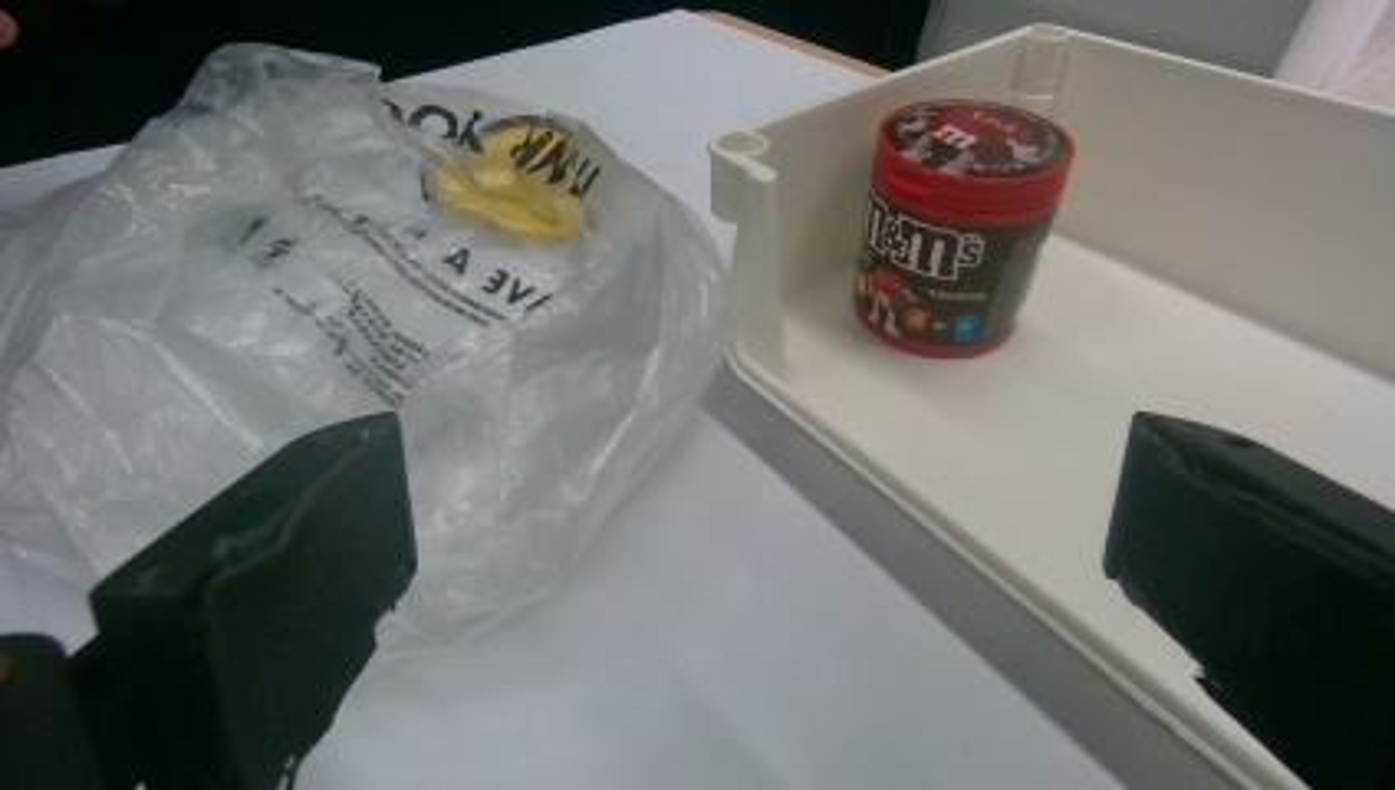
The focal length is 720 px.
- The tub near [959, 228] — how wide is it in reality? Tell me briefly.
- The estimated width of the tub near [959, 228] is 6.0 cm.
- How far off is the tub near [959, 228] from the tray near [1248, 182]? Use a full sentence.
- The Euclidean distance from the tray near [1248, 182] to the tub near [959, 228] measures 13.3 cm.
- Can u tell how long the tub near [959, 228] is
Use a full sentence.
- Measured along its longest side, the tub near [959, 228] is about 9.0 cm.
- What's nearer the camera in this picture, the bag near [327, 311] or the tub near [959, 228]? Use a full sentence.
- Between the bag near [327, 311] and the tub near [959, 228], the one more in the foreground is the tub.
